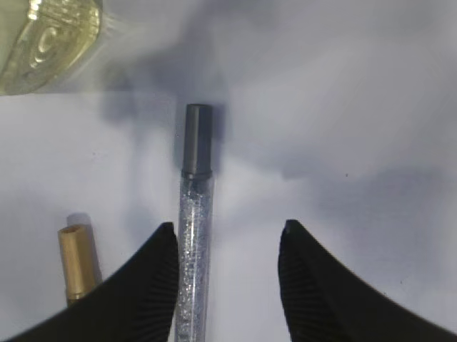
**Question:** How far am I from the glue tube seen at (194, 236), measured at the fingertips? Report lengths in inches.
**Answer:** 1.8 inches

